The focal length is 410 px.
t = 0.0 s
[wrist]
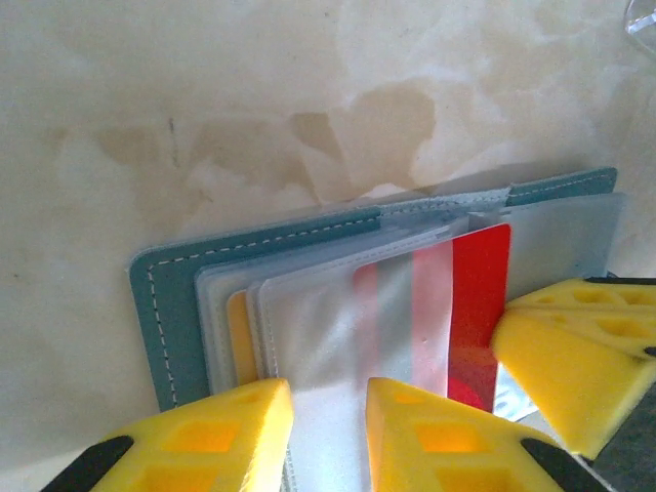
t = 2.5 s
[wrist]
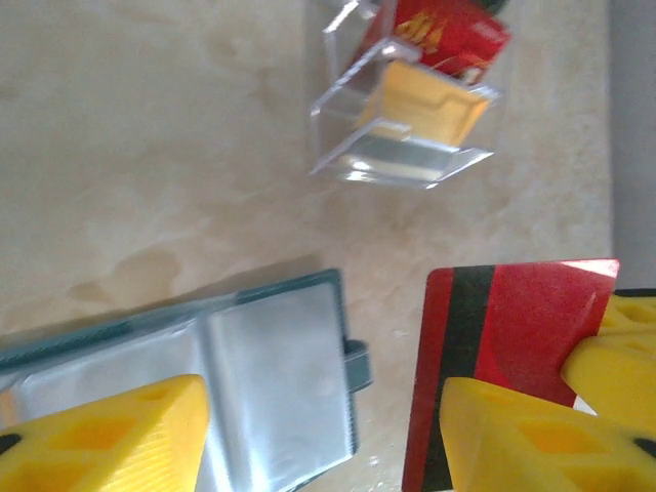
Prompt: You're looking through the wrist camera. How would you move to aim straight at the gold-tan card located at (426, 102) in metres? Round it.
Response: right 0.05 meters and up 0.05 meters

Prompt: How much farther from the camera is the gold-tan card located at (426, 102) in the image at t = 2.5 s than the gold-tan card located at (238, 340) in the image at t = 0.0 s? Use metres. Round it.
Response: 0.12 meters

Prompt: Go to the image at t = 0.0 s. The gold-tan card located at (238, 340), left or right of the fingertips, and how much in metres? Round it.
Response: left 0.02 meters

